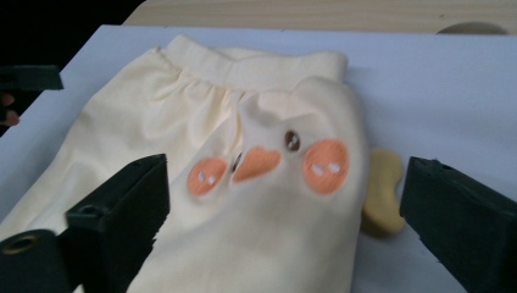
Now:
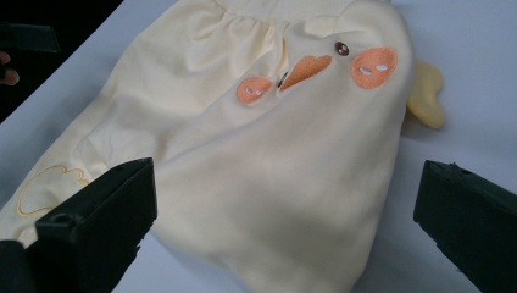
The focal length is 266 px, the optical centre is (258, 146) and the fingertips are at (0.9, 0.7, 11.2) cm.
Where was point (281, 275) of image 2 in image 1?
out of view
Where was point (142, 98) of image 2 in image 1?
[98, 168]
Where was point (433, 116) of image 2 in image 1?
[392, 221]
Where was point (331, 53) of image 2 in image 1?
[280, 148]
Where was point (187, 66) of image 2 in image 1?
[143, 133]
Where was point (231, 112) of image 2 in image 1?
[181, 209]
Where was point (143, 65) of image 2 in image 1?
[96, 133]
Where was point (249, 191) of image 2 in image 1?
out of view
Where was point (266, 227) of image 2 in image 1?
out of view
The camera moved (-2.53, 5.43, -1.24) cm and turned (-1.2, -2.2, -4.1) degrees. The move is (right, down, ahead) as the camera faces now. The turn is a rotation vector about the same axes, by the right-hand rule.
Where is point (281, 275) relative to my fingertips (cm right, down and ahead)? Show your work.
Same point in image 1: out of view, so can't triangulate
Depth ≈ 12.6 cm
Right of the camera = (x - centre x) * depth / focal length = (281 - 258) * 12.6 / 266 = 1.1 cm
Down from the camera = (y - centre y) * depth / focal length = (275 - 146) * 12.6 / 266 = 6.1 cm
From the fingertips = (right, down, depth) - fingertips = (1.1, 6.1, 12.6) - (0.9, 0.7, 11.2) = (0.2, 5.4, 1.4) cm
Would closing now pinch that exact spot? no
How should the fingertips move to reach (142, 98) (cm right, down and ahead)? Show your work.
Same point in image 1: (98, 168)
Lens distortion: small
Corrected for the turn = (98, 168) rotated by (1.2, 2.2, 4.1) degrees = (111, 151)
Disparity in y = 151 - 98 = 53 px
Pixels from centre = 151 - 146 = 5 px
Depth = (focal length * move down - pixels from centre * move ahead) / disparity = (266 * 5.43 - 5 * (-1.24)) / 53 = (1444.38 - (-6.2)) / 53 = 1450.58 / 53 = 27.4 cm
Right of the camera = (x - centre x) * depth / focal length = (142 - 258) * 27.4 / 266 = -11.9 cm
Down from the camera = (y - centre y) * depth / focal length = (98 - 146) * 27.4 / 266 = -4.9 cm
From the fingertips = (right, down, depth) - fingertips = (-11.9, -4.9, 27.4) - (0.9, 0.7, 11.2) = (-12.8, -5.6, 16.2) cm
Would closing now pinch that exact spot? no
